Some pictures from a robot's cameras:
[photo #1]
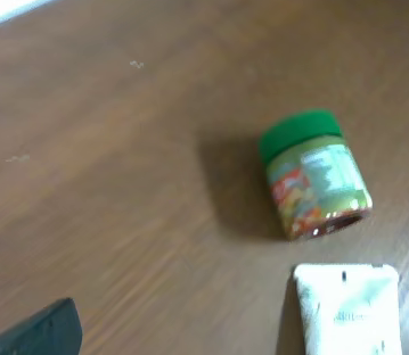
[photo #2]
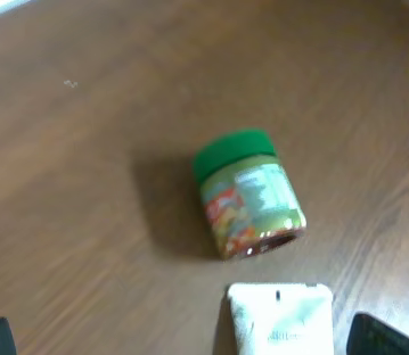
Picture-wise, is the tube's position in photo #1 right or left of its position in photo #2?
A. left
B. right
B
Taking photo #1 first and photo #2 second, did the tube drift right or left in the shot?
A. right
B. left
B
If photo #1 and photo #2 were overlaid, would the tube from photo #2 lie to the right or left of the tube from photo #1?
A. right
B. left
B
